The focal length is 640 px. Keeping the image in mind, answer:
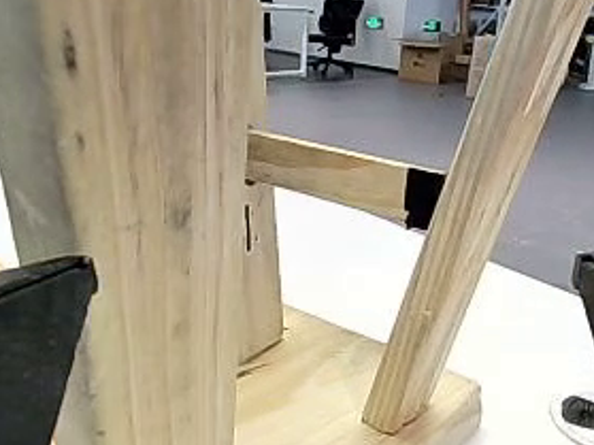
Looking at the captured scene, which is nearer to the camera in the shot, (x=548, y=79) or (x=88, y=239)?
(x=88, y=239)

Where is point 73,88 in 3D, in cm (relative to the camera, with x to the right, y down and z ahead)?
(-3.6, -2.2, 10.8)

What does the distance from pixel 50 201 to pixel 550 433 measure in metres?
0.301

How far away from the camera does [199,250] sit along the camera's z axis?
0.146 m

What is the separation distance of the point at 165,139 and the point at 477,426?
10.53 inches

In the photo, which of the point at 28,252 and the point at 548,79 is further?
the point at 548,79

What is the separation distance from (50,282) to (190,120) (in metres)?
0.052

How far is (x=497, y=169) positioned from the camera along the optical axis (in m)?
0.219

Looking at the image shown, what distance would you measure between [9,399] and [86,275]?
1.00 inches

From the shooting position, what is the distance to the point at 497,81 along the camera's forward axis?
0.206m

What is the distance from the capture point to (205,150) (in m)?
0.137

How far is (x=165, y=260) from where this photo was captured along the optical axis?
13.9 centimetres

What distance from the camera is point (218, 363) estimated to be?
0.168 meters

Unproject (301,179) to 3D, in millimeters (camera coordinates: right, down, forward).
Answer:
(2, -18, 278)

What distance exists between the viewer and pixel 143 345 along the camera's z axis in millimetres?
143

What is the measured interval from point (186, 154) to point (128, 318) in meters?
0.036

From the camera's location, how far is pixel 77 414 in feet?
0.482

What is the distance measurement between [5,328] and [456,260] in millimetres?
188

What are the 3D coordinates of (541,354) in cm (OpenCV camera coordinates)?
(15.5, 8.4, 40.2)

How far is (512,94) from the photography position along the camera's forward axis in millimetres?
205
